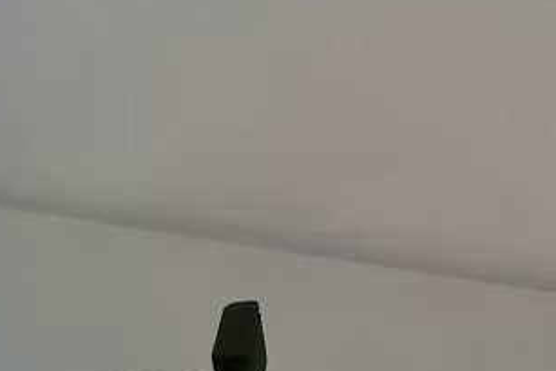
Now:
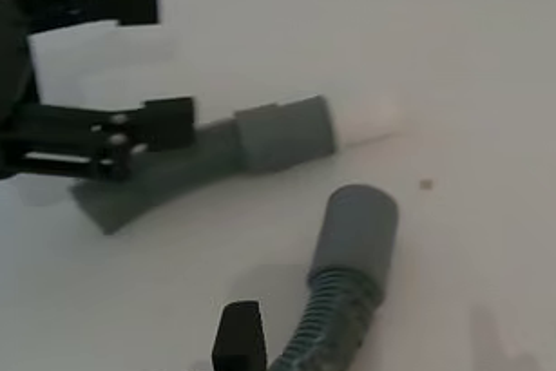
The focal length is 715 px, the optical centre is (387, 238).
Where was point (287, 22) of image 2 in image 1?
[110, 308]
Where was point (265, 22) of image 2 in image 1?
[89, 308]
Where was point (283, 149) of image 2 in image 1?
out of view
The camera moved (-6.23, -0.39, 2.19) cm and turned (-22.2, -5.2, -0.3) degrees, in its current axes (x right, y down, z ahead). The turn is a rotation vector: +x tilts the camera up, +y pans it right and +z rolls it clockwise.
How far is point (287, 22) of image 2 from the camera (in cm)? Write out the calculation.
In image 1: (110, 308)
Lens distortion: small
Corrected for the turn = (110, 308) rotated by (22.2, 5.2, 0.3) degrees = (174, 25)
Shift in x = 174 − 287 = -113 px
Pixels from centre = 174 − 387 = -213 px
Depth = (focal length × move right − pixels from centre × move ahead) / shift = (715 × (-6.23) − (-213) × 2.19) / (-113) = (-4454.45 − (-466.47)) / (-113) = -3987.98 / (-113) = 35.3 cm
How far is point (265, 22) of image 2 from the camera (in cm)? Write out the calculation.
In image 1: (89, 308)
Lens distortion: small
Corrected for the turn = (89, 308) rotated by (22.2, 5.2, 0.3) degrees = (154, 25)
Shift in x = 154 − 265 = -111 px
Pixels from centre = 154 − 387 = -233 px
Depth = (focal length × move right − pixels from centre × move ahead) / shift = (715 × (-6.23) − (-233) × 2.19) / (-111) = (-4454.45 − (-510.27)) / (-111) = -3944.18 / (-111) = 35.5 cm
